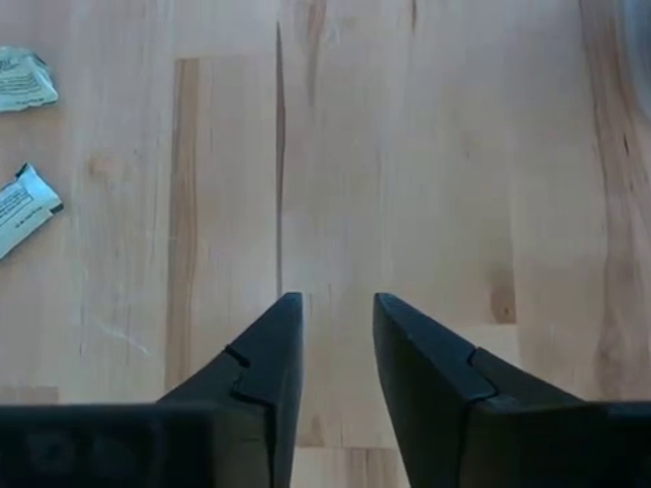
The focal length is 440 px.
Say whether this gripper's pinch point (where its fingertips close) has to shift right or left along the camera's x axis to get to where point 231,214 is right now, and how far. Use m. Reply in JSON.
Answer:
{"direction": "left", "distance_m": 0.043}

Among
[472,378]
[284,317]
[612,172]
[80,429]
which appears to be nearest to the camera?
[80,429]

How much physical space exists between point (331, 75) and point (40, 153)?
0.416 feet

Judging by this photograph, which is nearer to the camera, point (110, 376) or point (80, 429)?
point (80, 429)

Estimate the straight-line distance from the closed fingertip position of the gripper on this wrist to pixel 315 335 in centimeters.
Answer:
5.8

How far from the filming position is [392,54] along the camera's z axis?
177 millimetres

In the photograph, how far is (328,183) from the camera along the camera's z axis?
0.171 meters

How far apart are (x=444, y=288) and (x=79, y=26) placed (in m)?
0.189

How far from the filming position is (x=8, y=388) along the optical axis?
0.168 meters

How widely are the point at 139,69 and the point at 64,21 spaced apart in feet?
0.145

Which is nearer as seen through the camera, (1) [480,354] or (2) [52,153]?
(1) [480,354]

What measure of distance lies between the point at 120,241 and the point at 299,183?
76 mm

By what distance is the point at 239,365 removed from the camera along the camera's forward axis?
6.9 cm

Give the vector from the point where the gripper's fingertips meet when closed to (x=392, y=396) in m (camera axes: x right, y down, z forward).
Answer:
(0.008, 0.013, -0.018)

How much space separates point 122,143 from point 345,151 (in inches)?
3.62

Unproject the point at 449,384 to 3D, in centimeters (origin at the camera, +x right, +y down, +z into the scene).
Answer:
(1.8, 2.0, 6.4)

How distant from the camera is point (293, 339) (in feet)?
0.272

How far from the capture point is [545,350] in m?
0.159

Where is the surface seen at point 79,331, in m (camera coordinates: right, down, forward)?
(-0.097, 0.035, 0.169)

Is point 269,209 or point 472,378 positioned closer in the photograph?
point 472,378

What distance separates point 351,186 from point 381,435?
92 millimetres

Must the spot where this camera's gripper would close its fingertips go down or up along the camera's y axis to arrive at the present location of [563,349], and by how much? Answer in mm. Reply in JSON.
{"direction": "down", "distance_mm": 19}

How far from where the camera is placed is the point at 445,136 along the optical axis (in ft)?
0.562

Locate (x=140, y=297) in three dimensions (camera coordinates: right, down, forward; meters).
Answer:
(-0.073, 0.021, 0.170)

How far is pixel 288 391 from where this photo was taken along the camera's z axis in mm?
79

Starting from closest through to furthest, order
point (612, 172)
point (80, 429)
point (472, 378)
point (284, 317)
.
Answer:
point (80, 429) → point (472, 378) → point (284, 317) → point (612, 172)

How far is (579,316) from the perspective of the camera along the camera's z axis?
0.525ft
